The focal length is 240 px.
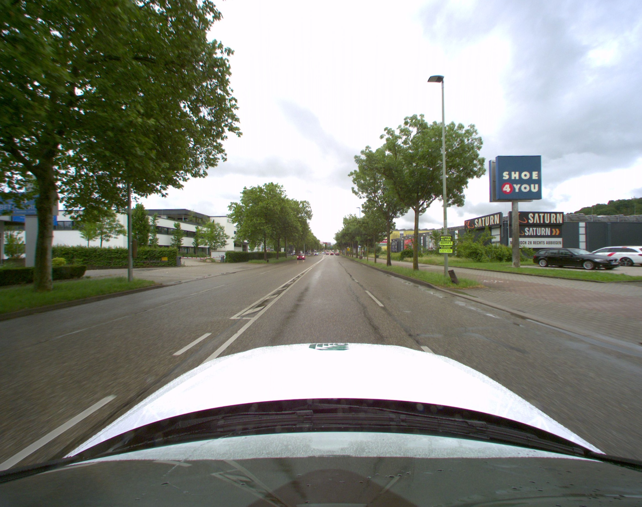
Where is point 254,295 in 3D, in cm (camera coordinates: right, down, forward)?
(-257, 156, 866)

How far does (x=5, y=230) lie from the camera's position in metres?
19.7

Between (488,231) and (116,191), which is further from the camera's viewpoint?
(488,231)

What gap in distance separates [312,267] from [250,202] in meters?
16.3

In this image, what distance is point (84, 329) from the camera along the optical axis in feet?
17.0

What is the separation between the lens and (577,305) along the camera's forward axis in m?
6.41

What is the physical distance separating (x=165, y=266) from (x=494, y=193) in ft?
98.5

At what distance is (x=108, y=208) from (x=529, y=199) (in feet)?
88.1

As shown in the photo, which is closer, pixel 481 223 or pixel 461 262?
pixel 461 262

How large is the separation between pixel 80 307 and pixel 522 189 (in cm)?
2404

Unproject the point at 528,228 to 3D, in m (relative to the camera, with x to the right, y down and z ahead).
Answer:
(25.81, -2.96, 30.48)

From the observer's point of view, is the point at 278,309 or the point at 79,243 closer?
the point at 278,309

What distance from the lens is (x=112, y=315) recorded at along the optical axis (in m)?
6.45

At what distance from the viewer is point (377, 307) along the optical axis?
265 inches

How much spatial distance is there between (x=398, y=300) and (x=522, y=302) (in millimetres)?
3576

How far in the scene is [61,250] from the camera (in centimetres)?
2496

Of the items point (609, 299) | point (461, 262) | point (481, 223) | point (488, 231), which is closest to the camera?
point (609, 299)

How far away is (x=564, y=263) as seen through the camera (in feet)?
56.1

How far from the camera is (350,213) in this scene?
6028 cm

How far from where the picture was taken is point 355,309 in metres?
6.61

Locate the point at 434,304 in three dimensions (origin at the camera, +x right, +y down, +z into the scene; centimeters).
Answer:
(324, 154, 718)

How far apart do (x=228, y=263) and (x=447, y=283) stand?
2992 centimetres

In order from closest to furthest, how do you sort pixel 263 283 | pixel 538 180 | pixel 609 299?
pixel 609 299 → pixel 263 283 → pixel 538 180
